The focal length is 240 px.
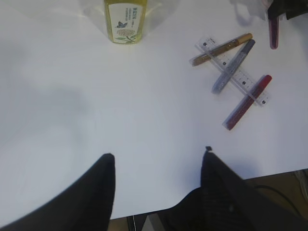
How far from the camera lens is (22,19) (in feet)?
1.338

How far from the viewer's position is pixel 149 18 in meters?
0.441

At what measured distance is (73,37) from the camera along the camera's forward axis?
0.416 m

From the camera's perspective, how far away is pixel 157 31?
439 mm

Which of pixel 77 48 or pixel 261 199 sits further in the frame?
pixel 77 48

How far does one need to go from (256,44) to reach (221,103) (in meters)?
0.140

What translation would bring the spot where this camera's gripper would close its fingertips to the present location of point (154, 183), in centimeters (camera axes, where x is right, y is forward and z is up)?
(-0.2, 27.8, -9.6)

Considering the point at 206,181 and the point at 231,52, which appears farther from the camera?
the point at 231,52

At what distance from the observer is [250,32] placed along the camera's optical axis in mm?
466

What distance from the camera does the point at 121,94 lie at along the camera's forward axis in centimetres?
41.2

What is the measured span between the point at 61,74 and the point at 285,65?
16.48 inches

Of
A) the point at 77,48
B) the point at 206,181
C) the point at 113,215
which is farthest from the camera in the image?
the point at 77,48

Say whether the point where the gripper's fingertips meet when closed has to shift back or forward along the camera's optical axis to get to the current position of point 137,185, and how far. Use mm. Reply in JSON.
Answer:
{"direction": "forward", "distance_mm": 273}

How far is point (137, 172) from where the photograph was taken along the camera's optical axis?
0.397 metres

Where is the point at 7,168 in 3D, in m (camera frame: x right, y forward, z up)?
(-0.227, 0.370, -0.094)

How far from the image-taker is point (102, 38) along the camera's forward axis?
42.3 centimetres

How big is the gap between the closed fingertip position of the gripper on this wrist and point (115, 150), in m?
0.287

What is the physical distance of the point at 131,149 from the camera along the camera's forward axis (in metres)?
0.401

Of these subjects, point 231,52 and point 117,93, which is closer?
point 117,93

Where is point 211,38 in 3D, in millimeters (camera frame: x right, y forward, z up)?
(109, 452, 131)

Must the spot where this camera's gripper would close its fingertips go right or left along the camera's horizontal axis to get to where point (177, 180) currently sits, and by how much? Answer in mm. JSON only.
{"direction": "right", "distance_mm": 38}

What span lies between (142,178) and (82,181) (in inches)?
12.58

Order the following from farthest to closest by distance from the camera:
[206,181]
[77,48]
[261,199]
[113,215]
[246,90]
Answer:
[246,90] → [77,48] → [113,215] → [206,181] → [261,199]

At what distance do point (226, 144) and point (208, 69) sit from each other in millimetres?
142

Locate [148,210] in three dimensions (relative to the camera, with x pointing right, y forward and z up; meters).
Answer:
(-0.010, 0.391, -0.168)

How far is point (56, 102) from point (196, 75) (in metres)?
0.251

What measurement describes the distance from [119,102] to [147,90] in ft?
0.177
